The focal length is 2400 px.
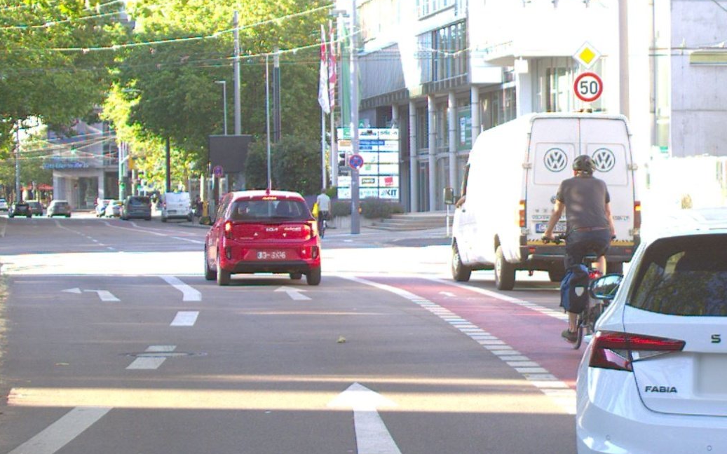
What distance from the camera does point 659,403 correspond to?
9.60m

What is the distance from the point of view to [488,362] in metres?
20.3

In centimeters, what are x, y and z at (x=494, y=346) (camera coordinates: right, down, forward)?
(123, 111, 2249)

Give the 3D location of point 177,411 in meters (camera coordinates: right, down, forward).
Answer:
(-1.23, 1.21, 15.98)

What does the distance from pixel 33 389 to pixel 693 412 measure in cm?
888

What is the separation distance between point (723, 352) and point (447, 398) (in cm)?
757

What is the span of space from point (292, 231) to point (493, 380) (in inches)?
738

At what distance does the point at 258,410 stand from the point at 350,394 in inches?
57.1

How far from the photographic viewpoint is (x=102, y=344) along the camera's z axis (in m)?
22.7

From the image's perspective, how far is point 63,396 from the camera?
1701 cm

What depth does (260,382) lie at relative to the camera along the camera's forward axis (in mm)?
18326

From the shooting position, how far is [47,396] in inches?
669

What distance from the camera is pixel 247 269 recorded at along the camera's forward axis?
123 ft

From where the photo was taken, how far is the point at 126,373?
19.0 metres

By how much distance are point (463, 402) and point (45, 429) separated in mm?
3254

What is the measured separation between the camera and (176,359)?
20.7 m

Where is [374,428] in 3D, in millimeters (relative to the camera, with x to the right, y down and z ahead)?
(69, 1257, 15062)

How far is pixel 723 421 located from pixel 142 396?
26.6 ft
